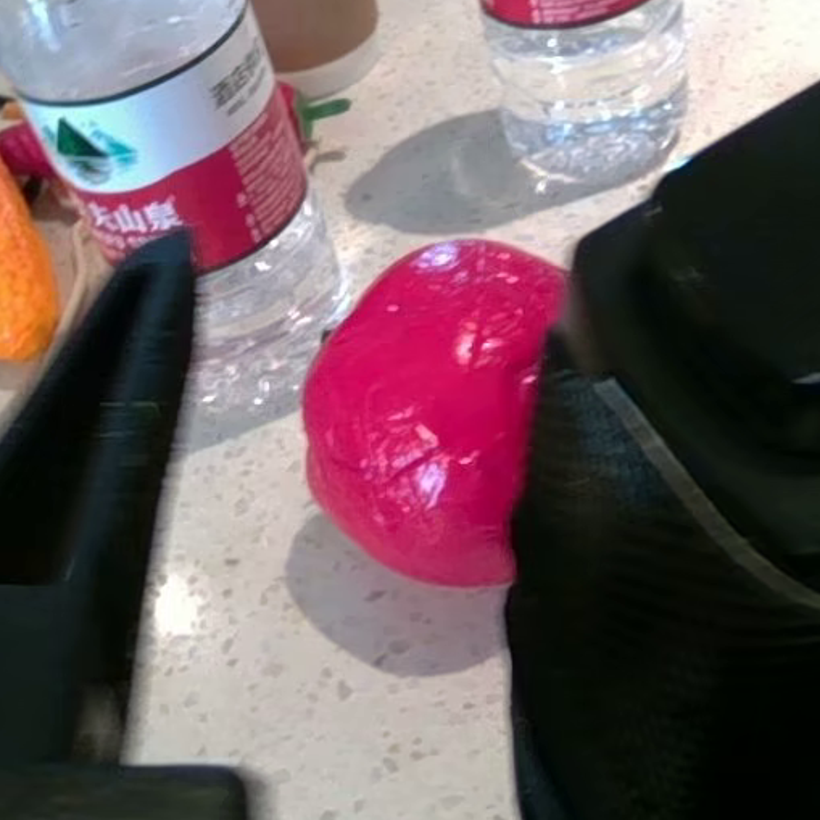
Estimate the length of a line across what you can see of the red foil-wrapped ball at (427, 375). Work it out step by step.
Physical size ≈ 7.7 cm
Edges: (391, 569), (453, 240)
Size in pixels = sqrt((453 - 391)^2 + (569 - 240)^2) = 335 px
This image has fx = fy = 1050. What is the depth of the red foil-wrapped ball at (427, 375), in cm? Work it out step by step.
Depth = focal length * physical size / size in pixels = 1050 * 7.7 / 335 = 24.1 cm
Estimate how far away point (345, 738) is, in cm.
24.0
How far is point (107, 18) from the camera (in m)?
0.232
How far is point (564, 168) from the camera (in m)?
0.360
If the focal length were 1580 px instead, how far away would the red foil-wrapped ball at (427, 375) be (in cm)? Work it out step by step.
Depth = focal length * physical size / size in pixels = 1580 * 7.7 / 335 = 36.3 cm
